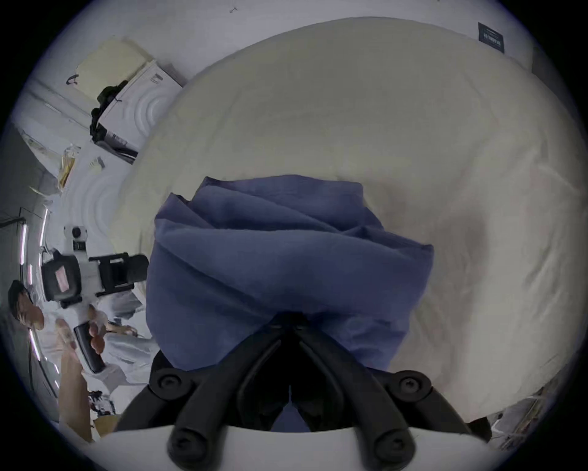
Q1. how far away is the spot at (x=352, y=206) from the camera in this shot
Measure in cm.
A1. 13

Q2. Along the viewing direction, how far away is the spot at (x=337, y=91) (cm)?
A2. 16

Q3. Give me the range from the camera to the spot at (x=397, y=233). Measure in cm.
A3. 12

